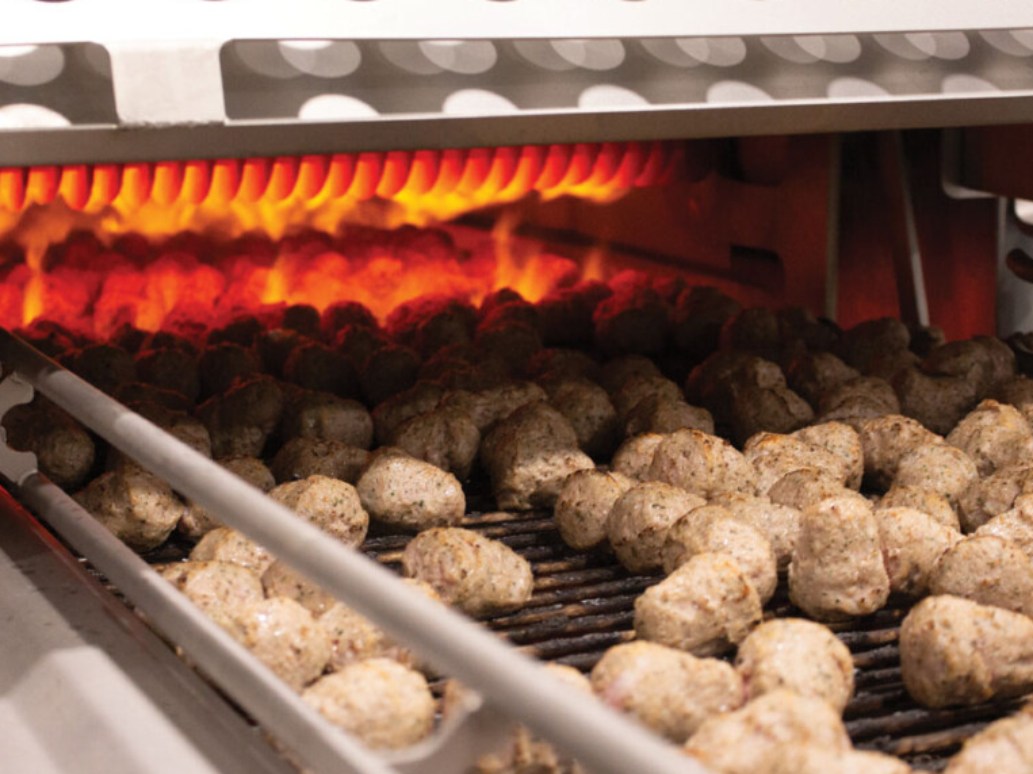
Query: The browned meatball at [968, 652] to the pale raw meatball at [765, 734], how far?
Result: around 86 mm
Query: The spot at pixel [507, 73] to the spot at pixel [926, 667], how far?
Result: around 197 mm
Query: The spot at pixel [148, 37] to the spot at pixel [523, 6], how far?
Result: around 108 mm
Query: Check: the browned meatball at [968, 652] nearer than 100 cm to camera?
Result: yes
